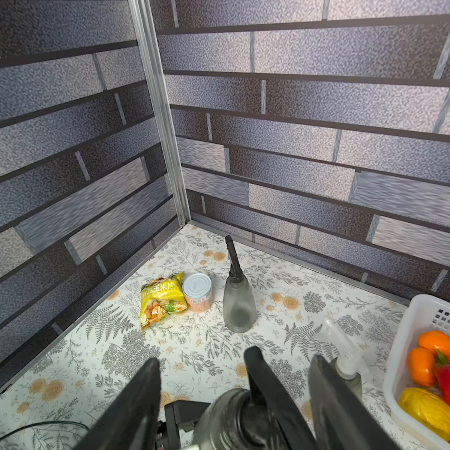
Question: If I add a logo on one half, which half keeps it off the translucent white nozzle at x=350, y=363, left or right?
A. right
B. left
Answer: B

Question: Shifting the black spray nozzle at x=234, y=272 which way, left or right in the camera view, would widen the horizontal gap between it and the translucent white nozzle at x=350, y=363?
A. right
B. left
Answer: B

